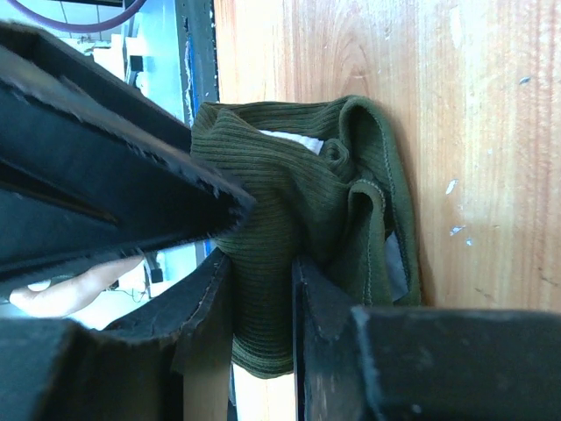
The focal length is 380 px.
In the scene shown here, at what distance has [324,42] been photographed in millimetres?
139

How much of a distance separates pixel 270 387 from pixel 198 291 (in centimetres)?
16.7

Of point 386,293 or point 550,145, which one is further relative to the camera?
point 386,293

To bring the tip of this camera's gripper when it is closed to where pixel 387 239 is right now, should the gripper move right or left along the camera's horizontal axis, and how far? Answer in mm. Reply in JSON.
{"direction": "right", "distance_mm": 38}

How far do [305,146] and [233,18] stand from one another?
0.499 feet

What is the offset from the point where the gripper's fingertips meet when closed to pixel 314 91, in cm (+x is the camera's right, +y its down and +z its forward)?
(2.0, -6.5, 0.0)

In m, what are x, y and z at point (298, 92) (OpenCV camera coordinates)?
(0.008, -0.051, 0.162)

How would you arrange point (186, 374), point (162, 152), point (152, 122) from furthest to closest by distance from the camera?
point (152, 122) → point (162, 152) → point (186, 374)

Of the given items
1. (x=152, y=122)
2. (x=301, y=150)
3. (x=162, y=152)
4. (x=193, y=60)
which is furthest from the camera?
(x=193, y=60)

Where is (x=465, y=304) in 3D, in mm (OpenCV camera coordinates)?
(46, 23, 93)

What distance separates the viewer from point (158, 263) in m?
0.804

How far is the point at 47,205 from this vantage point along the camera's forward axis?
0.087 m

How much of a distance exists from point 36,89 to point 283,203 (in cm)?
7.0

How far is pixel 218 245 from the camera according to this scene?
12.7cm

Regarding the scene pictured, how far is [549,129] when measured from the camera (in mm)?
71

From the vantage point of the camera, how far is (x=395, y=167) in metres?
0.106

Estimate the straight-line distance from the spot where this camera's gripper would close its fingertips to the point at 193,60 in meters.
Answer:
0.246

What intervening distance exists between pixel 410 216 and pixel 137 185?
0.240 ft

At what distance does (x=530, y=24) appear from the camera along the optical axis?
72mm

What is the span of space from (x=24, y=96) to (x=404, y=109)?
0.302ft

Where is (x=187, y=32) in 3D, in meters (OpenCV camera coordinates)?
(-0.085, -0.161, 0.339)

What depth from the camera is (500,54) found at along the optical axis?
78 millimetres

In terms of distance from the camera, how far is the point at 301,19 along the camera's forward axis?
15.3cm

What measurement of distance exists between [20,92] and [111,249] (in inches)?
1.64

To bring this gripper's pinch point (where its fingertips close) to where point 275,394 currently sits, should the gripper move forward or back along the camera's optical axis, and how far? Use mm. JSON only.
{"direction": "forward", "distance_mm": 80}

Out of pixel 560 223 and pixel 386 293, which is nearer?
pixel 560 223

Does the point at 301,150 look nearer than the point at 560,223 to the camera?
No
